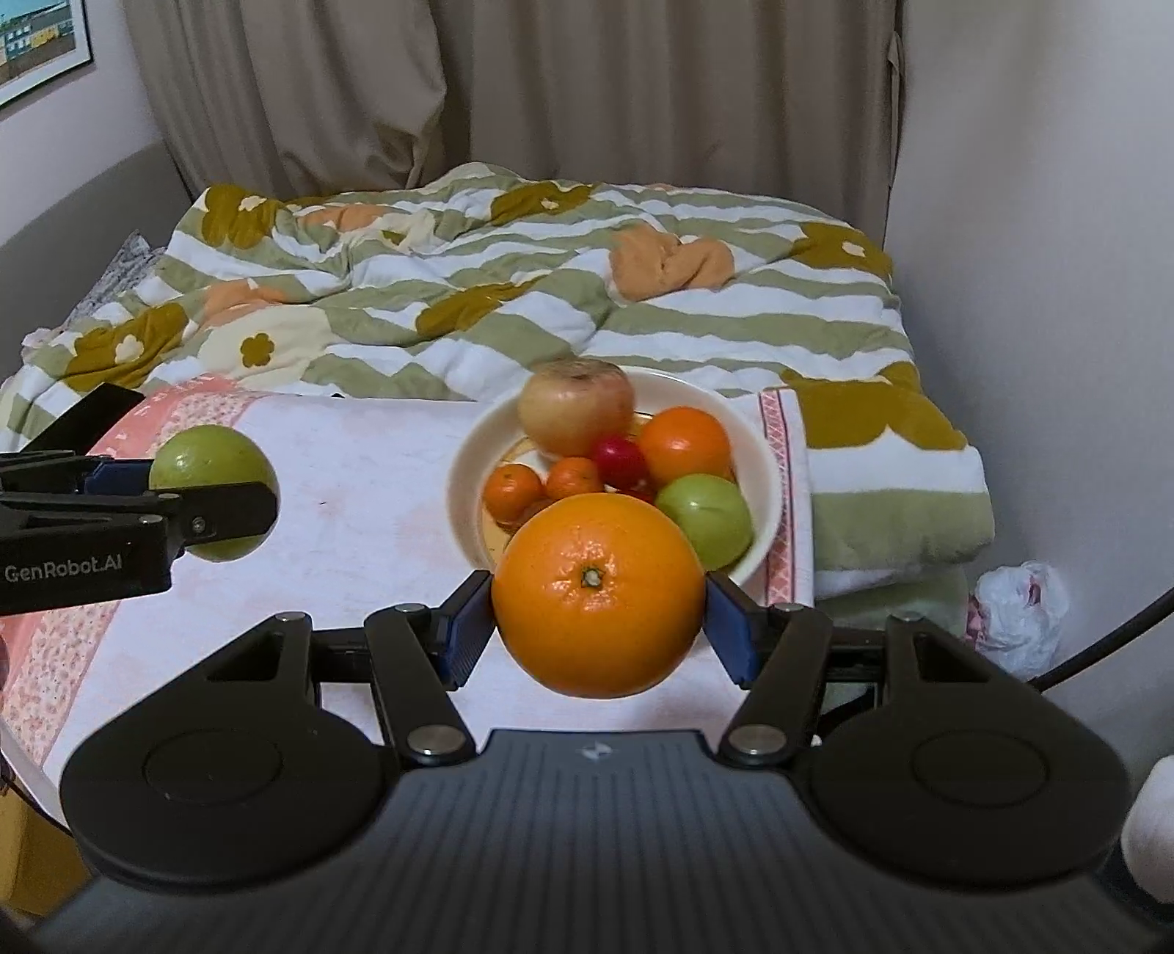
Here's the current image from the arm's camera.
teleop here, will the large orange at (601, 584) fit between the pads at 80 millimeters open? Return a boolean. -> true
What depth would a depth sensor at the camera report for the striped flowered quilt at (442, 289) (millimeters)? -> 886
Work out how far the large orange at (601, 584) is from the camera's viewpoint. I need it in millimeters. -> 115
